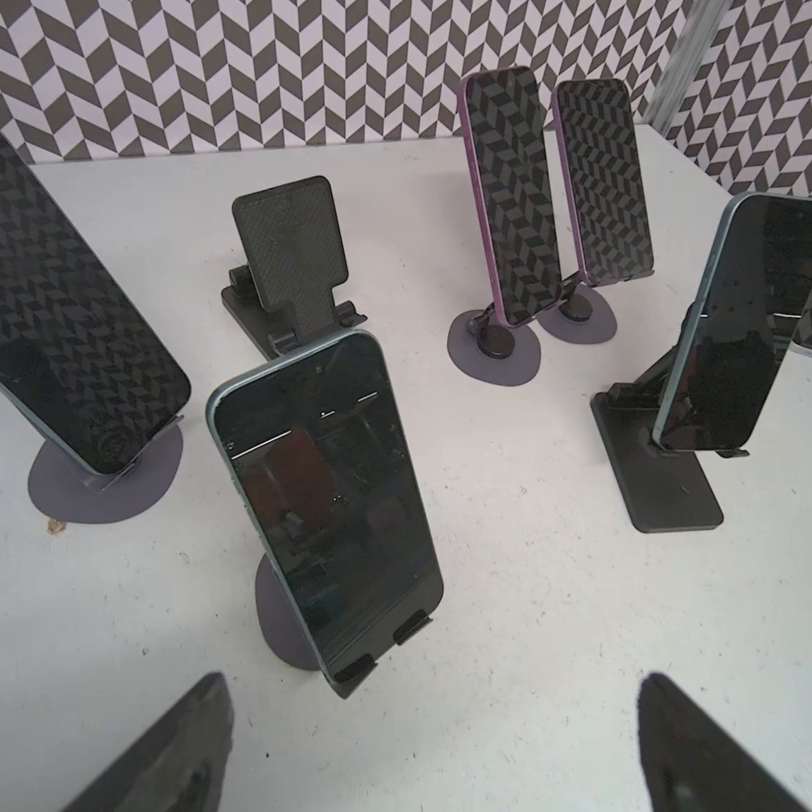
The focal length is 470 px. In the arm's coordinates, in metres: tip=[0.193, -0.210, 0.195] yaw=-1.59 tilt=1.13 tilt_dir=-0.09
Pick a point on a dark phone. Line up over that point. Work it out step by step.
Dark phone: at (496, 97)
Going straight down, the gripper lands at: (362, 775)
Offset right in the picture ≈ 0.053 m
Offset up in the picture ≈ 0.327 m
Picture right, in the arm's axes = (cos(yaw), sin(yaw)) = (cos(-1.59), sin(-1.59)) = (-0.019, -1.000)
Picture up, in the arm's axes = (-sin(yaw), cos(yaw)) = (1.000, -0.019)
Move = offset right × picture right + offset up × picture up = 0.053 × (-0.019, -1.000) + 0.327 × (1.000, -0.019) = (0.326, -0.059) m
Target = tip + move = (0.193, -0.210) + (0.326, -0.059) = (0.519, -0.269) m
Length of the move = √(0.326² + (-0.059)²) = 0.331 m
Lined up already (within 0.02 m)? 0.331 ≥ 0.02, so no
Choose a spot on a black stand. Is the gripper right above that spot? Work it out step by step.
Black stand: at (76, 496)
Going straight down, the gripper lands at: (362, 775)
Offset right in the picture ≈ -0.185 m
Offset up in the picture ≈ 0.130 m
Picture right, in the arm's axes = (cos(yaw), sin(yaw)) = (cos(-1.59), sin(-1.59)) = (-0.019, -1.000)
Picture up, in the arm's axes = (-sin(yaw), cos(yaw)) = (1.000, -0.019)
Move = offset right × picture right + offset up × picture up = -0.185 × (-0.019, -1.000) + 0.130 × (1.000, -0.019) = (0.134, 0.183) m
Target = tip + move = (0.193, -0.210) + (0.134, 0.183) = (0.327, -0.027) m
Length of the move = √(0.134² + 0.183²) = 0.227 m
Lined up (within 0.02 m)? 0.227 ≥ 0.02, so no
